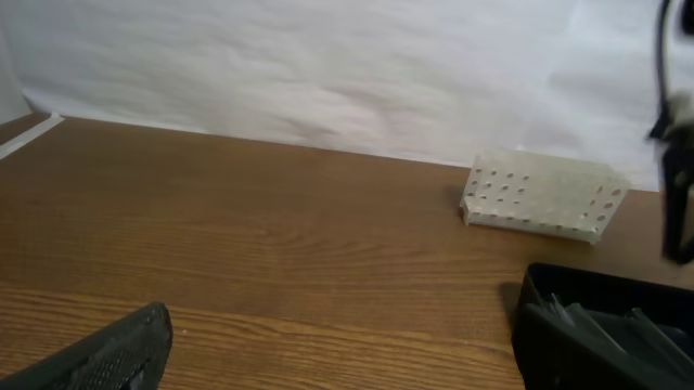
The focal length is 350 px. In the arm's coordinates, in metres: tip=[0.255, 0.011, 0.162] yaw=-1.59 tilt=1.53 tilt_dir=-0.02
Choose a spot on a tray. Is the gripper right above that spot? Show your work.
Tray: at (607, 325)
Spot straight below the gripper: below the picture
Error right in the picture ≈ 0.271 m
Error up in the picture ≈ 0.185 m
Picture right, in the arm's axes = (cos(yaw), sin(yaw)) = (cos(-1.59), sin(-1.59)) = (-0.019, -1.000)
Picture up, in the arm's axes = (-sin(yaw), cos(yaw)) = (1.000, -0.019)
Move = error right × picture right + error up × picture up = 0.271 × (-0.019, -1.000) + 0.185 × (1.000, -0.019) = (0.180, -0.275) m
Target = tip + move = (0.255, 0.011) + (0.180, -0.275) = (0.435, -0.264) m
Distance to move = √(0.180² + (-0.275)²) = 0.329 m
Lined up (within 0.02 m)? 0.329 ≥ 0.02, so no
